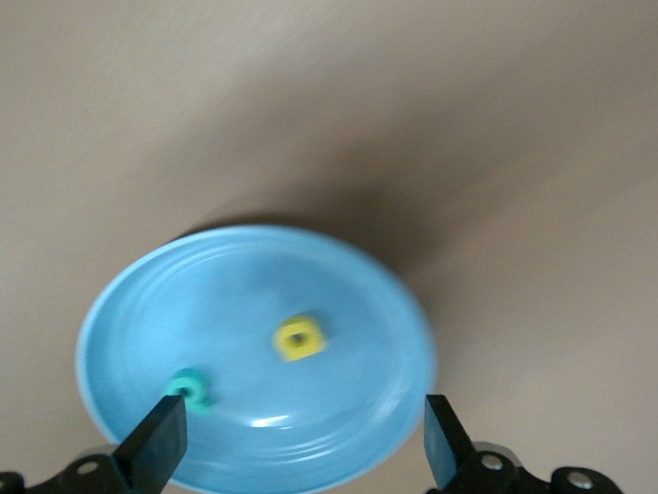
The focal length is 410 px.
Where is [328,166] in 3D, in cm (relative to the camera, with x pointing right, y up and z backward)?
(0.0, 4.2, -21.0)

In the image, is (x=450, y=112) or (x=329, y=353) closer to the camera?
(x=450, y=112)

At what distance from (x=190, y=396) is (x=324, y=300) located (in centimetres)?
10.4

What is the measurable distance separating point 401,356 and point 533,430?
0.460 ft

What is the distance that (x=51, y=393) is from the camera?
9.97 inches

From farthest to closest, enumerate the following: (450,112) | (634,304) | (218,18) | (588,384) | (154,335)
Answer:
(588,384) → (634,304) → (154,335) → (450,112) → (218,18)

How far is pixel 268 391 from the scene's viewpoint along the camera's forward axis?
25.5 centimetres

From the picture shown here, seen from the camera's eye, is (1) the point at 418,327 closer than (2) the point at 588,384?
Yes

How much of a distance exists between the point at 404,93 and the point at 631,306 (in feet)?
0.670

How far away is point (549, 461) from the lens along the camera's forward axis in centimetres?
30.8

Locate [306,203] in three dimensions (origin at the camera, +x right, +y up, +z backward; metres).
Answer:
(-0.012, 0.023, -0.216)

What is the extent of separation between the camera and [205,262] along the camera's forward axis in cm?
21.6

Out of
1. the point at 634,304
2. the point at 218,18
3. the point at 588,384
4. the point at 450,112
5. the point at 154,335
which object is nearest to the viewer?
the point at 218,18

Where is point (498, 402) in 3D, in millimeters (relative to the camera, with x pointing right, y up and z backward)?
(120, -110, -282)

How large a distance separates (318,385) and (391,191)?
13.0 cm

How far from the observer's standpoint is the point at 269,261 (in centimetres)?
21.9

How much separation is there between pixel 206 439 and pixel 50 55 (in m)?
0.231

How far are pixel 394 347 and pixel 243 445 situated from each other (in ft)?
0.407

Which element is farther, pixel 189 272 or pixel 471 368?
pixel 471 368

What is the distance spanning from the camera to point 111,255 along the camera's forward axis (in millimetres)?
220

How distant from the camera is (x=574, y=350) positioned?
26.8 cm

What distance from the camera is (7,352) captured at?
0.240 meters

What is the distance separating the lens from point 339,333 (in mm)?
241
